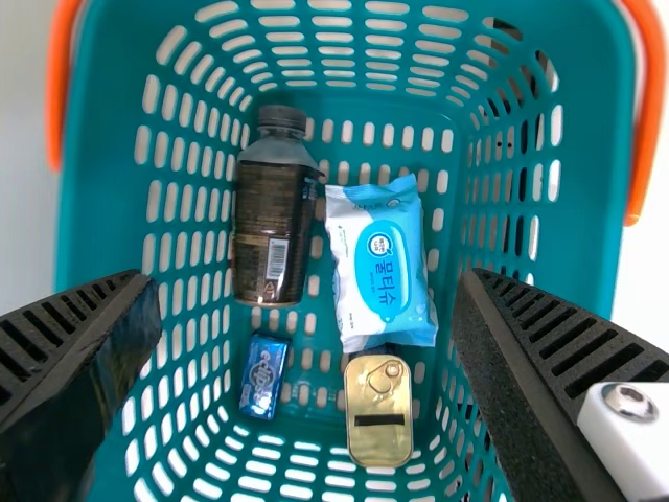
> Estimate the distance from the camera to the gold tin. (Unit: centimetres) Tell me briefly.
The depth at the gold tin is 35.0 cm.
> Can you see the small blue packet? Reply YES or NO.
YES
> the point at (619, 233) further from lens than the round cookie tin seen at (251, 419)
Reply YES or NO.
I can't see the round cookie tin here.
